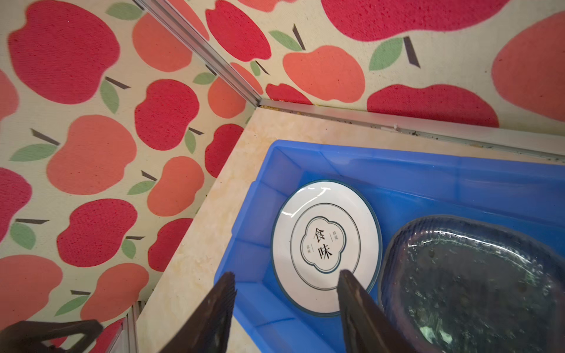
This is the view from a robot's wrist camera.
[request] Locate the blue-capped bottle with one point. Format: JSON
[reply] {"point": null}
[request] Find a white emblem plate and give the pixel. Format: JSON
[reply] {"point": [325, 244]}
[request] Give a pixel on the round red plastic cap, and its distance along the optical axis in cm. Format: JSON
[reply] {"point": null, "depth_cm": null}
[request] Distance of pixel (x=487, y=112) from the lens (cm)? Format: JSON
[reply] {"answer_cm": 25.6}
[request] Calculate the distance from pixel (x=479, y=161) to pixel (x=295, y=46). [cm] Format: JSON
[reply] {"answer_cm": 31.3}
